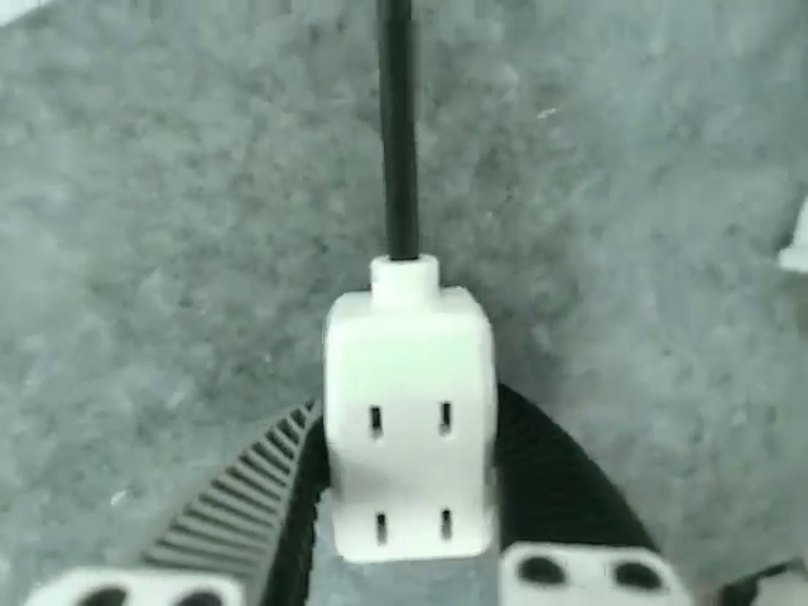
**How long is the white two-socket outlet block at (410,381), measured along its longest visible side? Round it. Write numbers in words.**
two inches

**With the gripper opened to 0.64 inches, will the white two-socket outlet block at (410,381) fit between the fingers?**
no

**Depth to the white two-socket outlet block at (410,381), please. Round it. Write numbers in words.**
four inches

